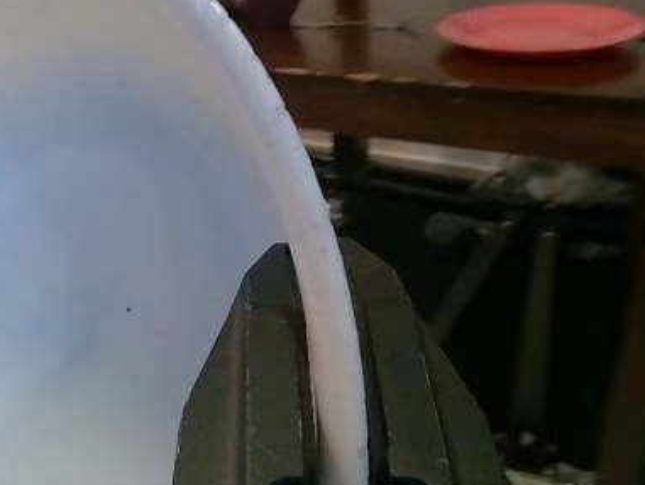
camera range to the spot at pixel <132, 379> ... 5 inches
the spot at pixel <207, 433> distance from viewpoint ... 3 inches
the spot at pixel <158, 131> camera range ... 5 inches
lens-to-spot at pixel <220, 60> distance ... 3 inches
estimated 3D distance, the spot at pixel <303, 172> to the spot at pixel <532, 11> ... 31 inches
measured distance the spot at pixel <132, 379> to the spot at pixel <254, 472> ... 3 inches
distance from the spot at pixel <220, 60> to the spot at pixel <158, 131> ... 2 inches
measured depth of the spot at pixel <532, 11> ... 31 inches
